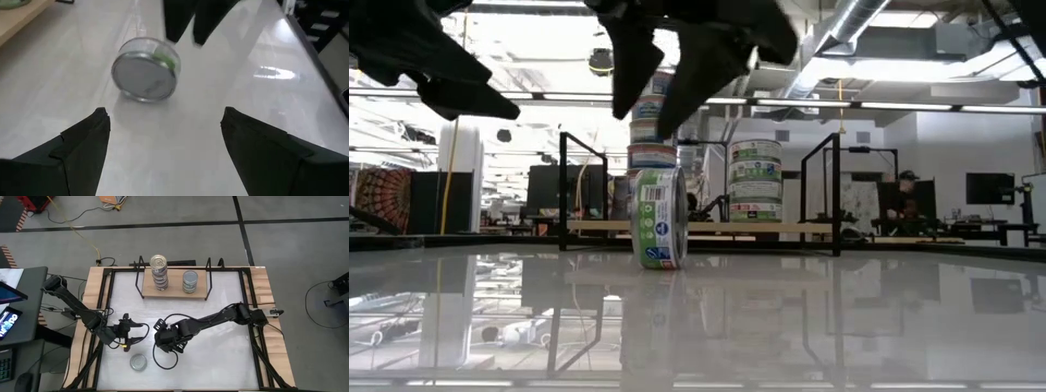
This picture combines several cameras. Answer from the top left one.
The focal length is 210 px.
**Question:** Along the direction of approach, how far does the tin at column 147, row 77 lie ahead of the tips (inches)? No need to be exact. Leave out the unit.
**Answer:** 6

